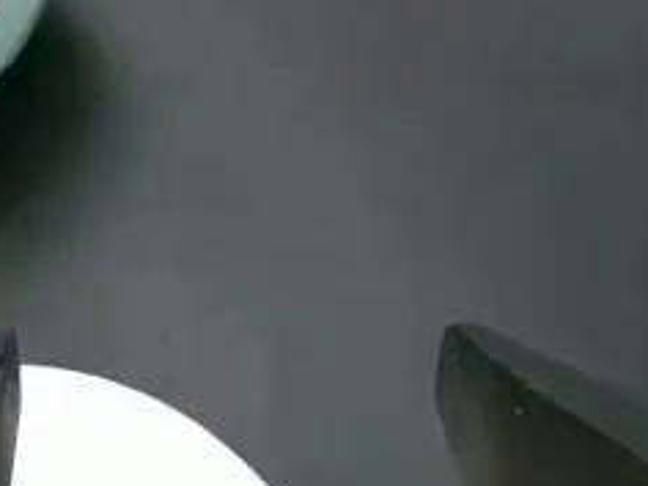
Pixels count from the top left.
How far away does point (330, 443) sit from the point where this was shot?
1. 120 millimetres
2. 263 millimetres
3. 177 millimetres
2
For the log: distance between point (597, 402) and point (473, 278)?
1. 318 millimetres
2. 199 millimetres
2
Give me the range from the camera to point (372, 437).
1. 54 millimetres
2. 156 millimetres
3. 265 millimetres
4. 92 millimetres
3
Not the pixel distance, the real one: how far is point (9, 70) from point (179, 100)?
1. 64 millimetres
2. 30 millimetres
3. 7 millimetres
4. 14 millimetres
1
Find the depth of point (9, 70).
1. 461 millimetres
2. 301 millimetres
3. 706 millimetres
2
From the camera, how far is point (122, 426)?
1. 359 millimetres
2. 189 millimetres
2
